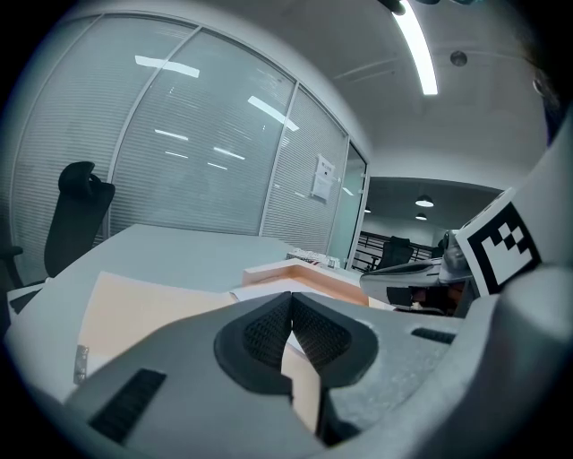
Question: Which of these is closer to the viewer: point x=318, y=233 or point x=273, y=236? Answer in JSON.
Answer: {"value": "point x=273, y=236"}

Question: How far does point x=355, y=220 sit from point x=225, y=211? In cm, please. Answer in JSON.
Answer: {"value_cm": 225}

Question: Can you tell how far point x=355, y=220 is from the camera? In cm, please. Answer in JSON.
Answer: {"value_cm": 237}

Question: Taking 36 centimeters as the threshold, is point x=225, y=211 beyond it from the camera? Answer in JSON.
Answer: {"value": true}

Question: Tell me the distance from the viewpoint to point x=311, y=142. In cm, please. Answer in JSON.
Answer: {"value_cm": 130}

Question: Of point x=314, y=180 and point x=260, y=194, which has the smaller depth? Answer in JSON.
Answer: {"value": "point x=260, y=194"}

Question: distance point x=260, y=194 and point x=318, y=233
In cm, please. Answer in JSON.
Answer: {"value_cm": 89}

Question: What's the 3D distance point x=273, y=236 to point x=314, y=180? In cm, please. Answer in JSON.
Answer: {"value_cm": 76}

